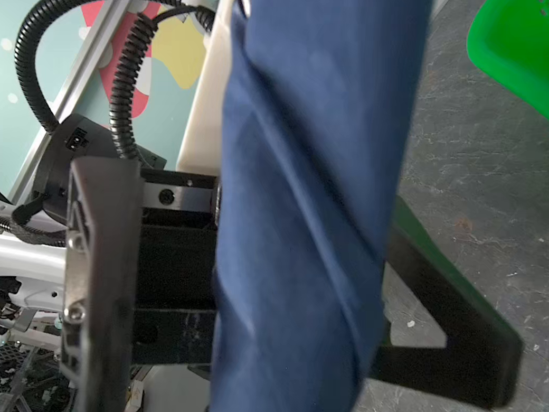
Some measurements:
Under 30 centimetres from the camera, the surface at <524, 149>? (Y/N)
N
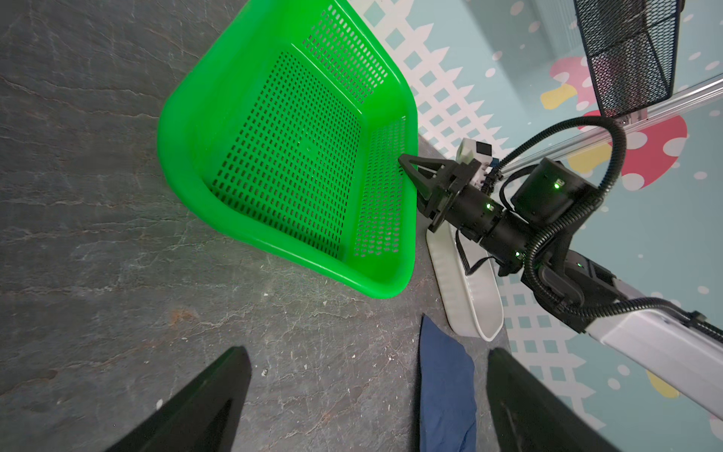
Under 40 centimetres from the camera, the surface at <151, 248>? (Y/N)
Y
